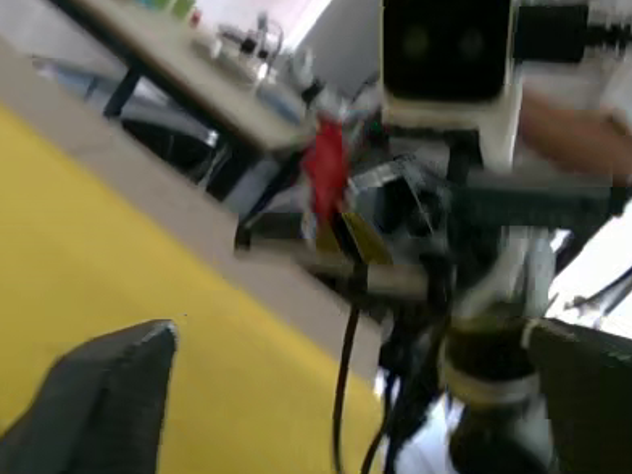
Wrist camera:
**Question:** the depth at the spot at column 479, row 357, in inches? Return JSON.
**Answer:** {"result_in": 13.4}

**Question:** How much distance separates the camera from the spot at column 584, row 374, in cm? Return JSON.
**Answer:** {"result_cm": 8.7}

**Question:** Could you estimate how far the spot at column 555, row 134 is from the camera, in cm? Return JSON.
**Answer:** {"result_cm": 90.5}

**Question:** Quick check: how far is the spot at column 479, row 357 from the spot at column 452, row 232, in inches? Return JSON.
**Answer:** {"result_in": 6.5}

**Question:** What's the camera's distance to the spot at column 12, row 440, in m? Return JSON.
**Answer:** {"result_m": 0.062}

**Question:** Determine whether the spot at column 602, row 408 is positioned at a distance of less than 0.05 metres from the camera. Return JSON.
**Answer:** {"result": false}

